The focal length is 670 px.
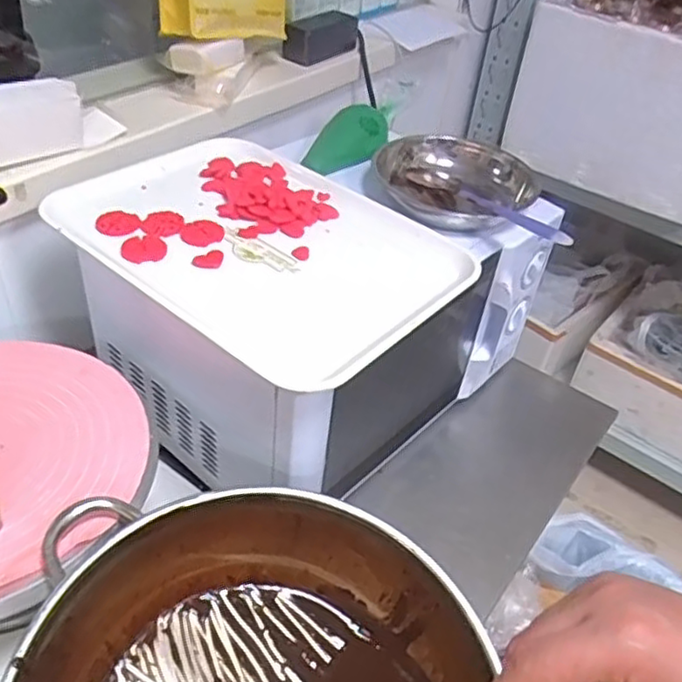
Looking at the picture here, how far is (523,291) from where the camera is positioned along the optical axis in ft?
2.810

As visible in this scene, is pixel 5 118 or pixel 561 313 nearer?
pixel 5 118

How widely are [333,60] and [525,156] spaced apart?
0.549 meters

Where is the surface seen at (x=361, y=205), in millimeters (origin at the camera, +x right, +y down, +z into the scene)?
(23, -148, 735)

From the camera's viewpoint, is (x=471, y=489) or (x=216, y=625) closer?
(x=216, y=625)

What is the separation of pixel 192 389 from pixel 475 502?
0.362m

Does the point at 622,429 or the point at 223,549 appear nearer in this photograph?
the point at 223,549

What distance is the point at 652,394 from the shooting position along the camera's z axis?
1.613 meters

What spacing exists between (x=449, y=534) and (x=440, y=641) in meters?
0.171

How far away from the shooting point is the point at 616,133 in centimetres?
123.9

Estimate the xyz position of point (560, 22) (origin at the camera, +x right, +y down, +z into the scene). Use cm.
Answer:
(38.6, -55.9, 117.7)

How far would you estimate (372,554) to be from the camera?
0.598 m

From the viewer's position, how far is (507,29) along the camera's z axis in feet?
4.198

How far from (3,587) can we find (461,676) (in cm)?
36.8

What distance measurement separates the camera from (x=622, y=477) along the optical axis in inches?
70.33

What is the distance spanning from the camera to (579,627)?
0.969ft

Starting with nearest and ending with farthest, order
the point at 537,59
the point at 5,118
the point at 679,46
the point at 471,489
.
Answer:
the point at 5,118
the point at 471,489
the point at 679,46
the point at 537,59

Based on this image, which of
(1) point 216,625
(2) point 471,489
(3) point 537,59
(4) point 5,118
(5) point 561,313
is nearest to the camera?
(1) point 216,625

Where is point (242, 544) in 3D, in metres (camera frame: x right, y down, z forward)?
(-0.087, 0.179, 0.591)

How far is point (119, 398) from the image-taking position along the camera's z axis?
635 mm

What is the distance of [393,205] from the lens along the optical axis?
73.1 cm

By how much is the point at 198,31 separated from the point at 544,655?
2.537 ft

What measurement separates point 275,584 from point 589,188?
3.568 feet
